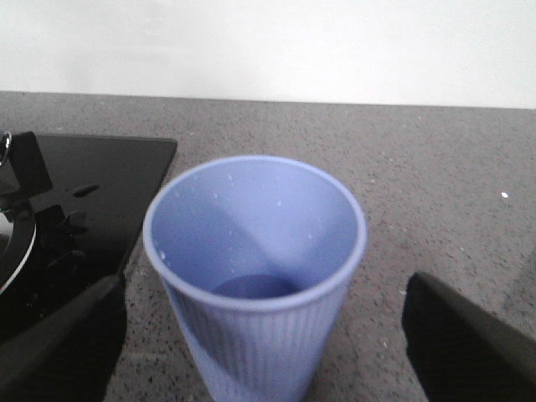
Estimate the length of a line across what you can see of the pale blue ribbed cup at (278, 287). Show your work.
Real span ≈ 10.3 cm
Edges: (222, 159), (314, 369)
Span in pixels = sqrt((314 - 222)^2 + (369 - 159)^2) = 229 px
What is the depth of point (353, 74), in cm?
45.1
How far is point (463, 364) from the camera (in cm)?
7.7
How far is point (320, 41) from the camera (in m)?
0.428
